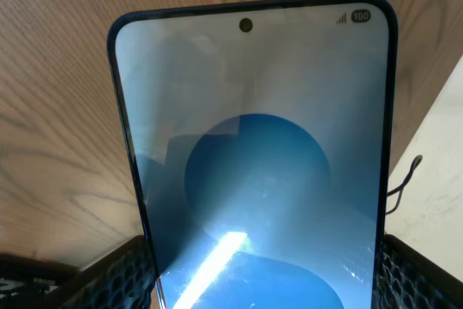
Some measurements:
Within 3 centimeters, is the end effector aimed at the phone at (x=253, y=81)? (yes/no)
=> No.
